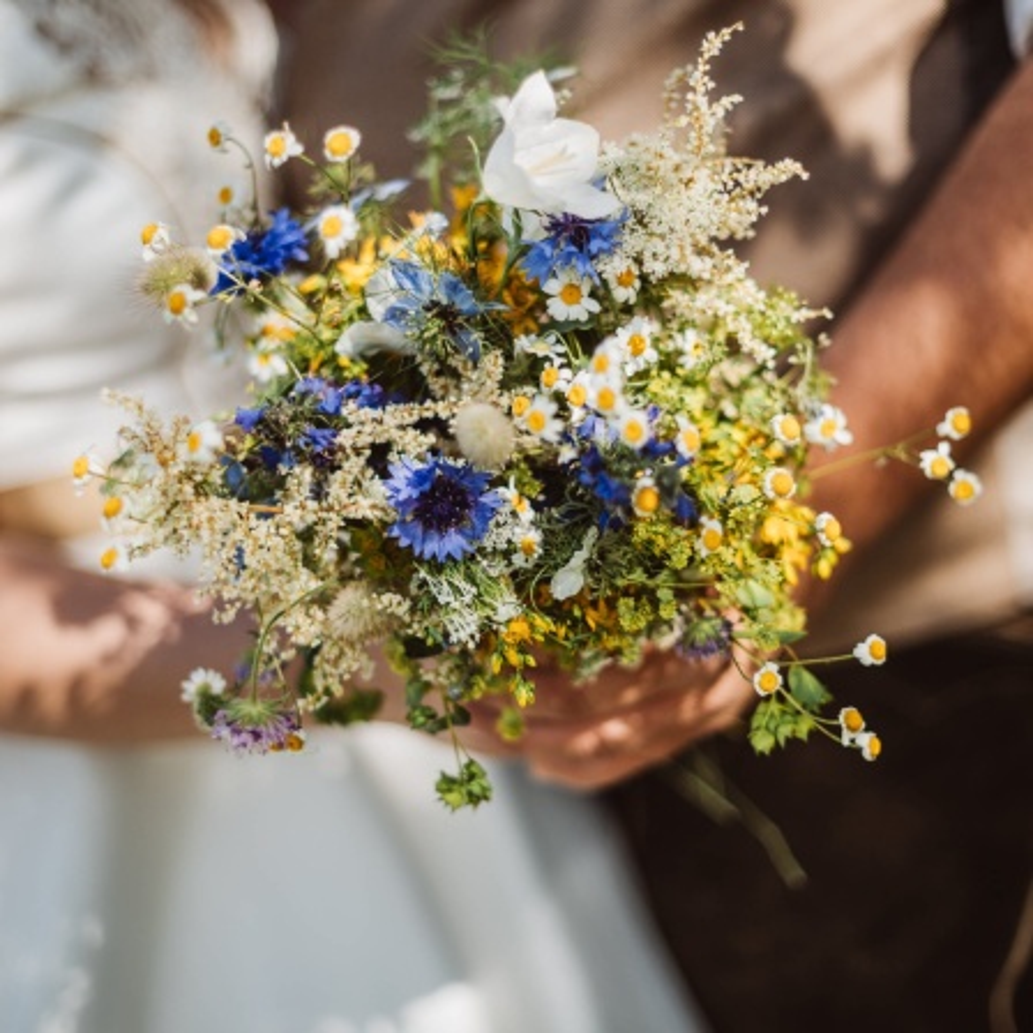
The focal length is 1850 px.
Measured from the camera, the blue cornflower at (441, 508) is 66.5 centimeters away.
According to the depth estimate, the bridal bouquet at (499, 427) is 66.6 centimeters from the camera.
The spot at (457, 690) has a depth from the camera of 73.3 centimeters.
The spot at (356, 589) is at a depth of 70.9 centimeters.
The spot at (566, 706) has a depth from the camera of 86.1 centimeters.
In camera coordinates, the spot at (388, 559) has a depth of 70.8 centimeters.
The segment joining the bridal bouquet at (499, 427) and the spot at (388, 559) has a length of 7.7 centimeters.
